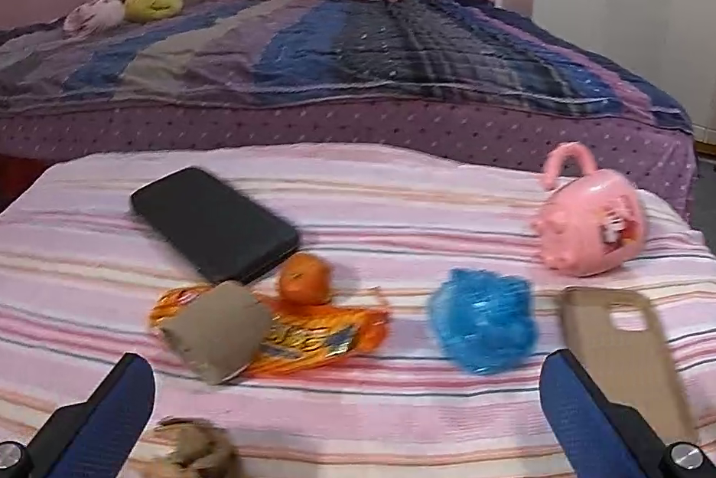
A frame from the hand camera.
(1) Sweeping a ruler's edge top-to-bottom across the picture, which object does it meet first, the crumpled brown paper ball or the small orange fruit at (304, 279)?
Solution: the small orange fruit
(2) If a bug swapped left and right in a detector, which object would it wrongly call the left one, the orange wrapper or the crumpled brown paper ball?
Solution: the orange wrapper
(3) Which side of the small orange fruit at (304, 279) would I tap, left or right as seen in the image, to move it farther from the crumpled brown paper ball?
Solution: left
(4) In a top-to-bottom list of what's in the photo, would the orange wrapper be placed ahead of the crumpled brown paper ball?
Solution: yes
(5) Dragging the pink toy bag at (590, 217) to the left in the image: away from the centre or toward the centre?
Solution: toward the centre
